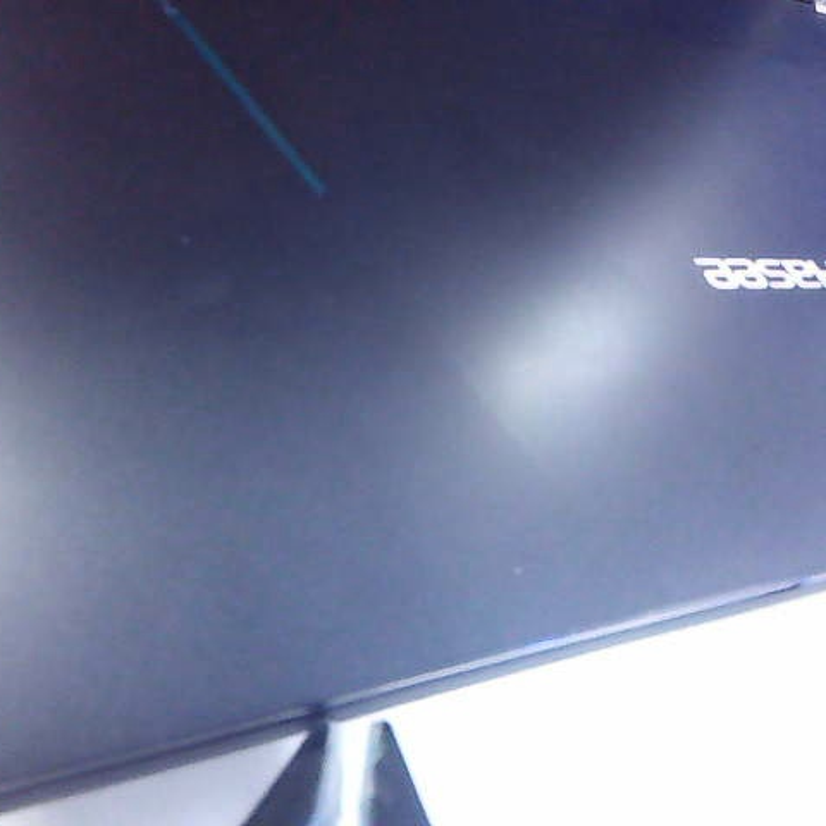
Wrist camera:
to get to the silver Hasee logo at (x=773, y=271), which way does the gripper go and how far on each axis
Reply in plain English.
Answer:
Using the gripper's own axes, the move from the fingertips to the silver Hasee logo at (x=773, y=271) is 92 millimeters right, 17 millimeters up and 121 millimeters forward.
